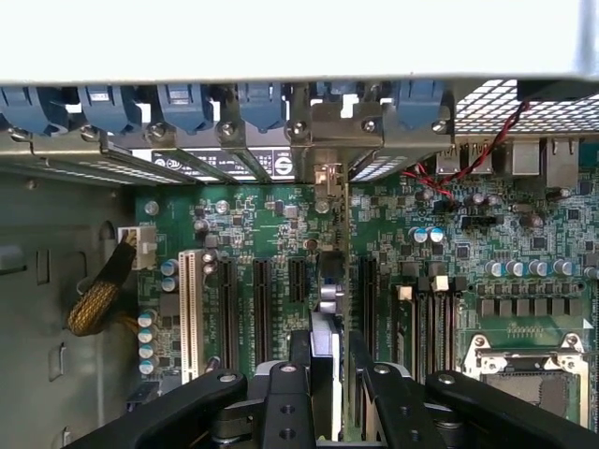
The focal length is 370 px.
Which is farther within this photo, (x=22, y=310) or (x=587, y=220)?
(x=587, y=220)

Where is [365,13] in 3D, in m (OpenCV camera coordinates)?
(0.012, -0.038, 0.064)

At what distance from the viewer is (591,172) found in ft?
0.707

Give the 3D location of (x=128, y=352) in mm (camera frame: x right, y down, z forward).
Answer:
(-101, 73, 216)

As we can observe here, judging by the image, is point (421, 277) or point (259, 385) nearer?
point (259, 385)

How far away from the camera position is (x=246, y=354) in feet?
0.715

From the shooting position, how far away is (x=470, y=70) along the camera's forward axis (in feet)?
0.213

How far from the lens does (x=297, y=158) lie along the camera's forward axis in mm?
132

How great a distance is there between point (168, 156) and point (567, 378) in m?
0.251

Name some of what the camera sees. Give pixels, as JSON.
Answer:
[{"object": "gpu", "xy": [328, 281]}]

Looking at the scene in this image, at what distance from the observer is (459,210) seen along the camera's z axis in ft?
0.705

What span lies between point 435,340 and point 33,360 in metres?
0.200

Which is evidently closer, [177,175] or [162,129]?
[162,129]

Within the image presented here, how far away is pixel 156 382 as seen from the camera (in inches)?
8.54

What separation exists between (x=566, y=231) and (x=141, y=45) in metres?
0.243

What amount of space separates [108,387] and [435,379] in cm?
17.5

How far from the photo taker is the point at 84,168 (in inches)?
5.33

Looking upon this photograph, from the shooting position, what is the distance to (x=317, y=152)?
0.382 feet
